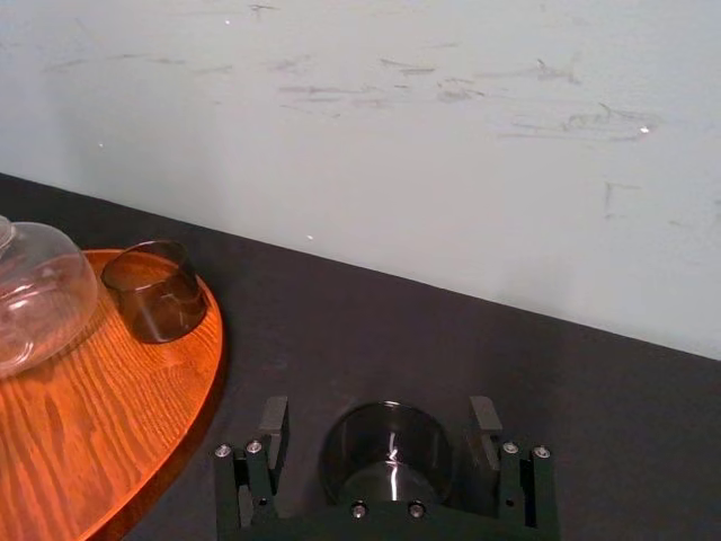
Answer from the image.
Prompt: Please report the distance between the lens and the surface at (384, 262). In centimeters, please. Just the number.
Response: 43.1

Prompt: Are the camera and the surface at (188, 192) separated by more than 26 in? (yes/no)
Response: No

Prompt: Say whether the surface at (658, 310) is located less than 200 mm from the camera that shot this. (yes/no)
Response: No

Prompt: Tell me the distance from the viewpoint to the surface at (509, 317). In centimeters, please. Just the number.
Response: 36.8

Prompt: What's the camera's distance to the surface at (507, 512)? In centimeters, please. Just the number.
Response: 14.4

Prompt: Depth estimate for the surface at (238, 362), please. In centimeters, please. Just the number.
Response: 34.4

